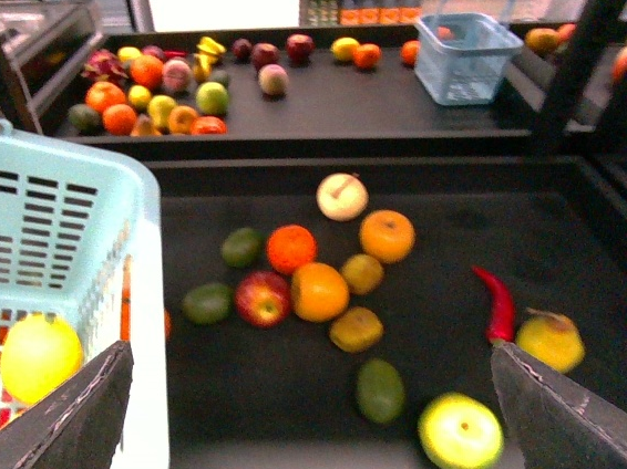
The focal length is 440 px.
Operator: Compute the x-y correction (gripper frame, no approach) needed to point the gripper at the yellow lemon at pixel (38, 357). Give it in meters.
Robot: 0.209 left, then 0.190 down
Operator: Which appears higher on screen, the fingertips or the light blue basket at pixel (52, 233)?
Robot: the light blue basket at pixel (52, 233)
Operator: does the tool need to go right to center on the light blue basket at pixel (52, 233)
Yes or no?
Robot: no
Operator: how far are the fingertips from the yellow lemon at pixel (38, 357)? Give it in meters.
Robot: 0.349
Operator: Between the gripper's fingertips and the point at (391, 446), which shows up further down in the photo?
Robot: the point at (391, 446)
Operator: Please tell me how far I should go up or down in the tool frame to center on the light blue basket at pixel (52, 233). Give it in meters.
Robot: 0.113 down
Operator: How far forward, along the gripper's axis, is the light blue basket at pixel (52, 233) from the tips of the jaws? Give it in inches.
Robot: 11.3
